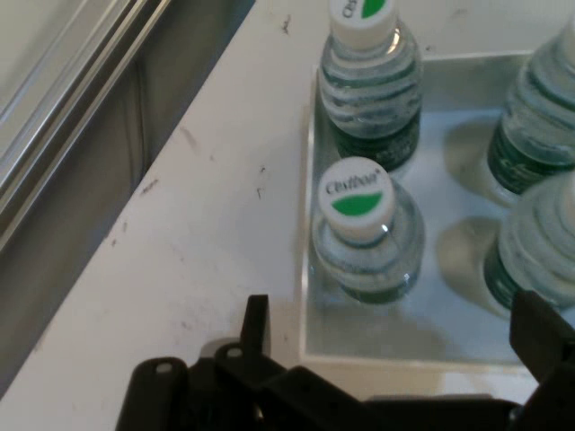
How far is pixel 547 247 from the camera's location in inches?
9.60

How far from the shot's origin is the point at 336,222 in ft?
0.741

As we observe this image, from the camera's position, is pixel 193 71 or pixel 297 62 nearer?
pixel 297 62

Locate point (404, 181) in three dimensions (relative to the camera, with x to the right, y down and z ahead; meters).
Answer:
(0.089, -0.025, 0.413)

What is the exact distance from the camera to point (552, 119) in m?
0.279

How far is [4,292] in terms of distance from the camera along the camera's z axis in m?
0.675

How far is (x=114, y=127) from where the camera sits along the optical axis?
0.717 metres

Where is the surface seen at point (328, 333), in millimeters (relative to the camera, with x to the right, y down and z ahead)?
(30, 87, 398)

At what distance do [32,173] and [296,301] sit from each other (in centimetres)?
29.7

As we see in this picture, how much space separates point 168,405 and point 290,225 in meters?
0.320

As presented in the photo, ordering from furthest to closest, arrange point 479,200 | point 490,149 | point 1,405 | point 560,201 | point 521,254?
1. point 1,405
2. point 479,200
3. point 490,149
4. point 521,254
5. point 560,201

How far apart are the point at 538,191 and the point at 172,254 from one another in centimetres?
28.5

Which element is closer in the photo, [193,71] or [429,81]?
[429,81]

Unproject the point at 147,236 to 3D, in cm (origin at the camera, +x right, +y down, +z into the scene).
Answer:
(-11.5, 1.8, 44.9)

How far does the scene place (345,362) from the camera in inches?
12.50

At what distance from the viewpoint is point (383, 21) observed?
0.821ft

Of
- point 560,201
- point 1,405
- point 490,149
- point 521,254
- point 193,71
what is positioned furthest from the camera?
point 193,71

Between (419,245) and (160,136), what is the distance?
60.5cm

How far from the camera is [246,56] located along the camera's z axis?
47.5cm

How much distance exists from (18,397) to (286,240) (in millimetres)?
248

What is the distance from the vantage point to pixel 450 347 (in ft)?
1.241

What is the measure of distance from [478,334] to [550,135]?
153 mm

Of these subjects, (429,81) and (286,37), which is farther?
(286,37)
